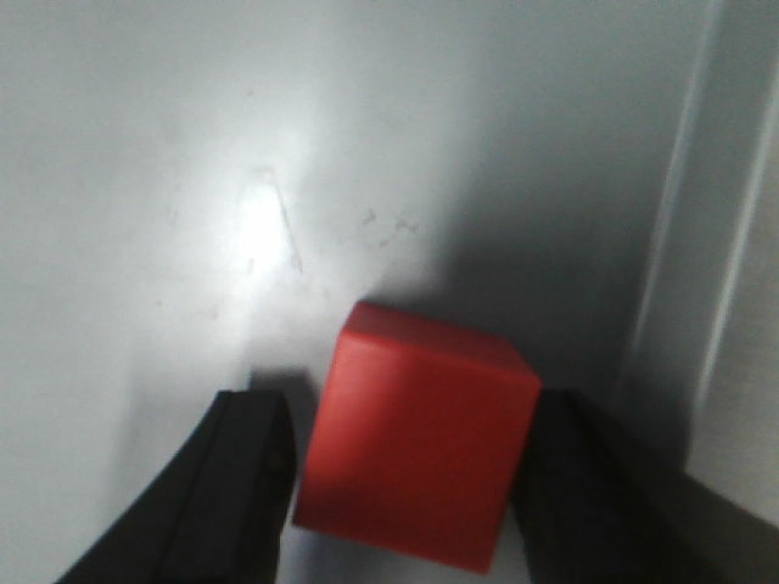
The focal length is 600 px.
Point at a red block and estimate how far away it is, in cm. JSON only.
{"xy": [426, 414], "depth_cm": 10.1}
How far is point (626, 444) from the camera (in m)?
0.09
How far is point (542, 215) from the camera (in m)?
0.14
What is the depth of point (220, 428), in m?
0.10
